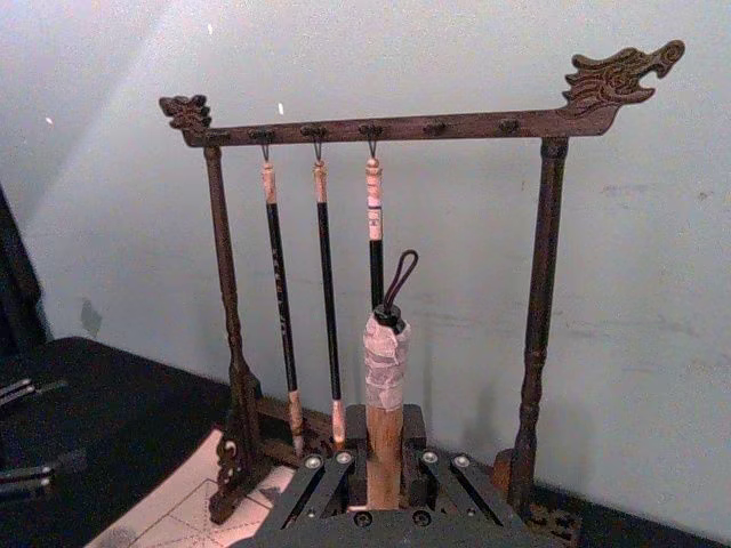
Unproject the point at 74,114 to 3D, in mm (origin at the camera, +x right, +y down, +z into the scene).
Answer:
(-403, -224, 623)

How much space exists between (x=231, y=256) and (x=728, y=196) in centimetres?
36.5

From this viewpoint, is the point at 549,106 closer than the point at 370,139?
No

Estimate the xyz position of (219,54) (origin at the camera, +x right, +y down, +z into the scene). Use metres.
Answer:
(-0.150, -0.230, 0.467)

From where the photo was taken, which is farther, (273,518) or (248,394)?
(248,394)

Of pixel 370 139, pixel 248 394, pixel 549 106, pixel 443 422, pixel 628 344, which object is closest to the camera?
pixel 370 139

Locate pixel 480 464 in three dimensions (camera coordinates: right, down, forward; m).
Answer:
(0.122, 0.198, 0.467)

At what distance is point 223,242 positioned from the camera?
0.369 m

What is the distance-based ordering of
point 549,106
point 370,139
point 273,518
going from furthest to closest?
point 549,106 > point 370,139 > point 273,518

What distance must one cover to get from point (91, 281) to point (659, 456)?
809 millimetres

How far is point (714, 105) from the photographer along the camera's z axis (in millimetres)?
287

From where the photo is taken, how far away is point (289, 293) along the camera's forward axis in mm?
528

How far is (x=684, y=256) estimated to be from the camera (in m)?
0.321

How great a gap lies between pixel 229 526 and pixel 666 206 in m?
0.450

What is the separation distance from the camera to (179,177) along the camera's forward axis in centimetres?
55.8

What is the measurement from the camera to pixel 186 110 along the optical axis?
34.7 centimetres

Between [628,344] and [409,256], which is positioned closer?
[628,344]

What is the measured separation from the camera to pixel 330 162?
0.444 meters

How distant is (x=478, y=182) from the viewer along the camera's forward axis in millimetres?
378

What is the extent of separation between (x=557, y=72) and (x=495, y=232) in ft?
0.425

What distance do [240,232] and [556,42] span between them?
1.237ft

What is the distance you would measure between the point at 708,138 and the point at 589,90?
0.460 ft

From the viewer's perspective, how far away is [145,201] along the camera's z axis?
607 millimetres
